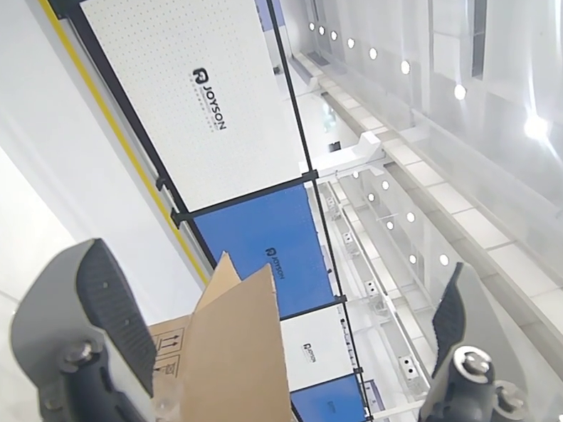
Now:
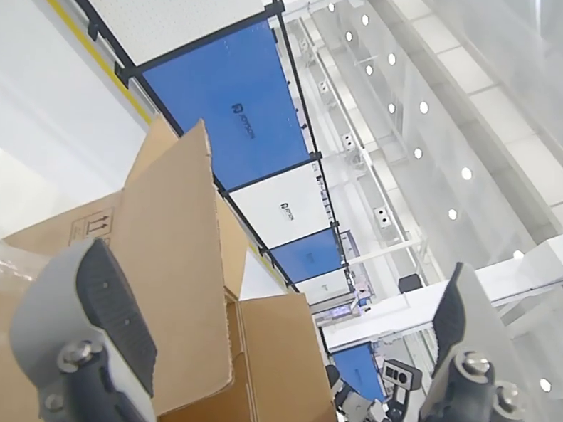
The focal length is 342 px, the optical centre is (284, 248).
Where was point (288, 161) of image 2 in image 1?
[314, 302]
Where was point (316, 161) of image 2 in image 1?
[340, 304]
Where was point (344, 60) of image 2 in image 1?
[366, 216]
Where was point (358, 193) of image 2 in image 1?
[382, 340]
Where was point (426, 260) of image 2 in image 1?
hidden
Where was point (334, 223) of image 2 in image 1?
[358, 369]
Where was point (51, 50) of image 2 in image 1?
[124, 195]
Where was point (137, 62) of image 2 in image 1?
[190, 209]
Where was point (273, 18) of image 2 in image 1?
[308, 182]
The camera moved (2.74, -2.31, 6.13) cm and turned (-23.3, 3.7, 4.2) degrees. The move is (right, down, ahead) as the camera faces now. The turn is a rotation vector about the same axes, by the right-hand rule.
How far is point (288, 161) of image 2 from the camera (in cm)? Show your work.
In image 1: (314, 302)
Lens distortion: small
With the camera's turn undone = (314, 302) rotated by (23.3, -3.7, -4.2) degrees = (291, 159)
Disparity in x = 291 - 288 = 3 px, too small to triangulate
Depth ≈ 322.4 cm
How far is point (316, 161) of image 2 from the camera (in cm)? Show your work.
In image 1: (340, 304)
Lens distortion: small
With the camera's turn undone = (340, 304) rotated by (23.3, -3.7, -4.2) degrees = (317, 159)
Disparity in y = 159 - 161 = -2 px, too small to triangulate
Depth ≈ 330.3 cm
